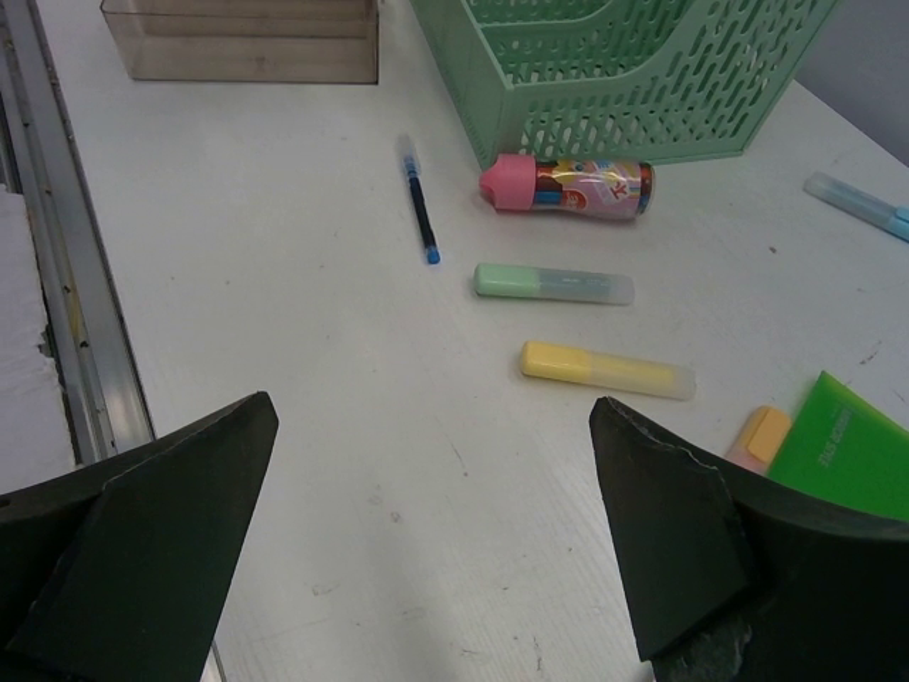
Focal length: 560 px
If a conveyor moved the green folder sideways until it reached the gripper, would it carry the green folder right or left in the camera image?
left
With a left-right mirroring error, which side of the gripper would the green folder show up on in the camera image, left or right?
left
